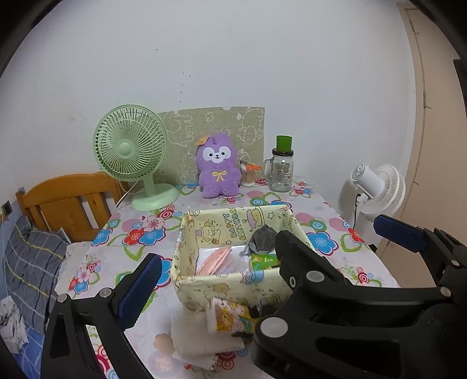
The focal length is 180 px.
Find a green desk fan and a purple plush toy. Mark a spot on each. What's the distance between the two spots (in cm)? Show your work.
Green desk fan: at (130, 137), depth: about 36.4 cm
Purple plush toy: at (216, 157), depth: about 55.9 cm
Gap in the image plane: about 19.6 cm
Depth gap = 55.9 - 36.4 = 19.5 cm
Straight-line distance = sqrt(gap in the image plane^2 + depth gap^2) = sqrt(19.6^2 + 19.5^2) = 27.6 cm
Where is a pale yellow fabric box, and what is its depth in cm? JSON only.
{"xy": [211, 228], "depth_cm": 33.6}
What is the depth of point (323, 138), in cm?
66.7
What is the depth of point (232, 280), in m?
0.197
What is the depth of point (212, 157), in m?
0.559
